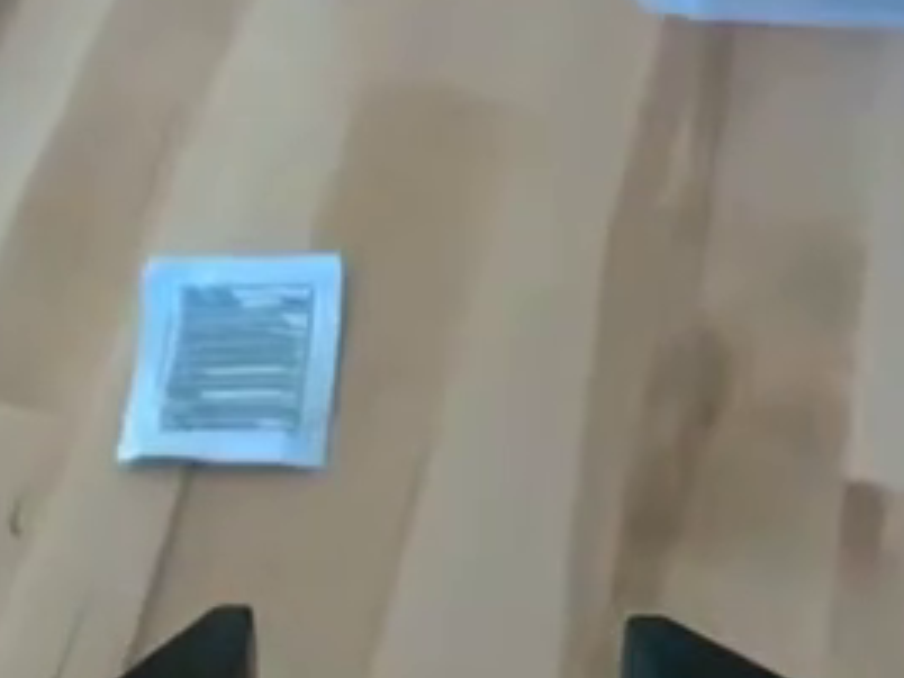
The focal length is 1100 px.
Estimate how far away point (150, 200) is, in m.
0.296
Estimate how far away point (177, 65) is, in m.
0.314
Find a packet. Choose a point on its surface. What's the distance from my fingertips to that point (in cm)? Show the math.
Where the fingertips would meet: pixel (451, 659), depth ≈ 11.0 cm
Packet: pixel (241, 362), depth ≈ 26.7 cm
Ahead = object depth - fingertip depth = 26.7 - 11.0 = 15.7 cm
Right of the fingertips ≈ -3.7 cm
Down from the fingertips ≈ -4.5 cm
Total distance = √(ahead² + right² + down²) = √(15.7² + (-3.7)² + (-4.5)²) = 16.7 cm
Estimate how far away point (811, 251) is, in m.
0.254
